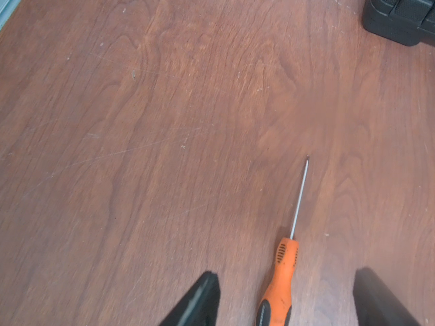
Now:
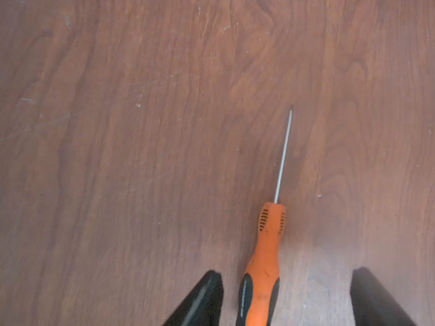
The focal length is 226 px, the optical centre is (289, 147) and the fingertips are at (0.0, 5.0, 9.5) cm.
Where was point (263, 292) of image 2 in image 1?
[279, 317]
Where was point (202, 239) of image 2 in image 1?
[225, 265]
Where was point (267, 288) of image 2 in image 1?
[282, 313]
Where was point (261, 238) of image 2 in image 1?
[278, 269]
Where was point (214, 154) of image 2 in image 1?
[241, 193]
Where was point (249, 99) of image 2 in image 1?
[273, 149]
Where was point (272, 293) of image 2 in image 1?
[286, 319]
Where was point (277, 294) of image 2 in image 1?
[288, 321]
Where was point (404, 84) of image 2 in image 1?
[399, 146]
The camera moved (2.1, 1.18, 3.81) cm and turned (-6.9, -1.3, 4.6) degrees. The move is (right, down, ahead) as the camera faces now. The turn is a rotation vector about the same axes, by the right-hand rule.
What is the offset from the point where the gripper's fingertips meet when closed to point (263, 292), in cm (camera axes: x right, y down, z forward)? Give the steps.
Match in image 1: (279, 317)
Lens distortion: small
With the camera's turn undone = (279, 317) rotated by (6.9, 1.3, -4.6) degrees = (296, 278)
Shift in x = 296 - 263 = 33 px
Pixels from centre = 296 - 289 = 7 px
Depth = (focal length × move right - pixels from centre × move ahead) / shift = (226 × 2.1 - 7 × 3.81) / 33 = (474.6 - 26.67) / 33 = 447.93 / 33 = 13.6 cm
Right of the camera ≈ -1.5 cm
Down from the camera ≈ 8.2 cm
Offset = (right, down, depth) - fingertips = (-1.5, 8.2, 13.6) - (0.0, 5.0, 9.5) = (-1.5, 3.2, 4.1) cm
Would closing now pinch that exact spot? no
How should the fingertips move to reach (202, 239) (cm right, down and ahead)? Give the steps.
Match in image 1: (225, 265)
Lens distortion: small
With the camera's turn undone = (225, 265) rotated by (6.9, 1.3, -4.6) degrees = (242, 236)
Shift in x = 242 - 202 = 40 px
Pixels from centre = 242 - 289 = -47 px
Depth = (focal length × move right - pixels from centre × move ahead) / shift = (226 × 2.1 - (-47) × 3.81) / 40 = (474.6 - (-179.07)) / 40 = 653.67 / 40 = 16.3 cm
Right of the camera ≈ -6.3 cm
Down from the camera ≈ 6.2 cm
Offset = (right, down, depth) - fingertips = (-6.3, 6.2, 16.3) - (0.0, 5.0, 9.5) = (-6.3, 1.2, 6.8) cm
Would closing now pinch that exact spot? no
